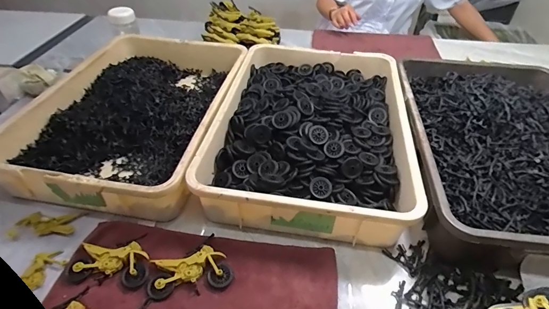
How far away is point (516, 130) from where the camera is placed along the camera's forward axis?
2.095ft

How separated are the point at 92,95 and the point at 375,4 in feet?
3.261

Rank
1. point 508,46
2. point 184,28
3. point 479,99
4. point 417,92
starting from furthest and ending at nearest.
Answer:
1. point 184,28
2. point 508,46
3. point 417,92
4. point 479,99

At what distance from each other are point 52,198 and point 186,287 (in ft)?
1.003

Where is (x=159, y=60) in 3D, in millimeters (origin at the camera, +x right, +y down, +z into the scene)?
(-306, -251, 895)

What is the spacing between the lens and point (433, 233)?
0.527 metres

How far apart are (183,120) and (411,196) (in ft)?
1.492

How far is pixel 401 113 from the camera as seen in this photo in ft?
2.188

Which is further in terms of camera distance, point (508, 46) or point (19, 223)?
point (508, 46)

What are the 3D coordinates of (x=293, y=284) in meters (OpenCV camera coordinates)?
(0.027, 0.187, 0.484)

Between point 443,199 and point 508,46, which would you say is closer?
point 443,199

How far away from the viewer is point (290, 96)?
68.1 centimetres

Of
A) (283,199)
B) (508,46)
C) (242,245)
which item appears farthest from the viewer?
(508,46)

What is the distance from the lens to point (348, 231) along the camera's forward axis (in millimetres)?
518

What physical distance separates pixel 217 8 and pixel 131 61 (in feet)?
1.061

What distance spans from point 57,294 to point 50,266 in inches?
2.12

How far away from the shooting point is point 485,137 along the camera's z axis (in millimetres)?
652

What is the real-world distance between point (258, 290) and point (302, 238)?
4.52 inches

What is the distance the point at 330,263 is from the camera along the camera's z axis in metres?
0.499

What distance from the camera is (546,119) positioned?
0.678 m

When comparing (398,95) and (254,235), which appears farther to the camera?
(398,95)

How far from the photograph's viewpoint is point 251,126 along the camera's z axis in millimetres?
643

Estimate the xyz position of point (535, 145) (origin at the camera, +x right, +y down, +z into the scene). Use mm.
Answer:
(490, -17, 628)
